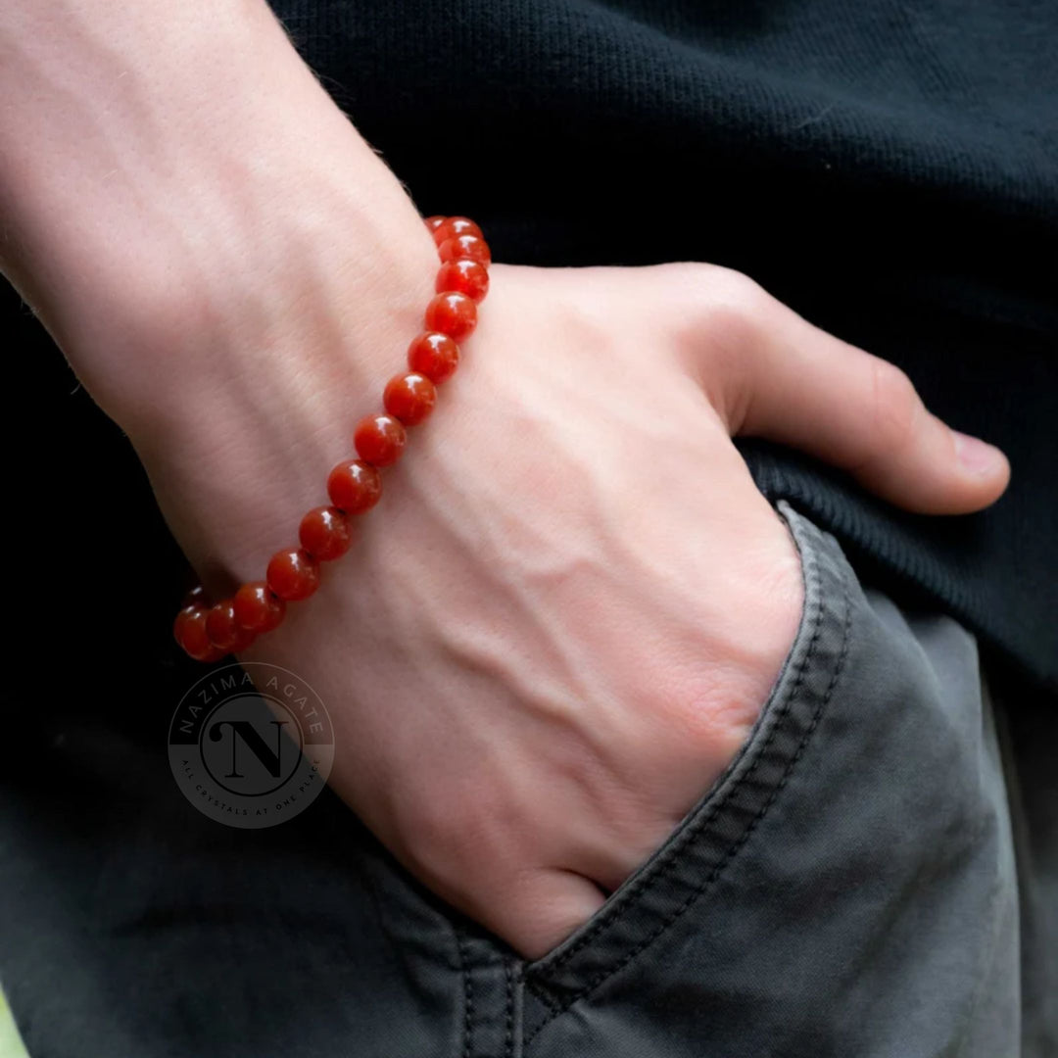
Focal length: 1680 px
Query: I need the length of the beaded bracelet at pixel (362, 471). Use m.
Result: 0.075 metres
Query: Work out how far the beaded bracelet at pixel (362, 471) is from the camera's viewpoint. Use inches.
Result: 10.0 inches
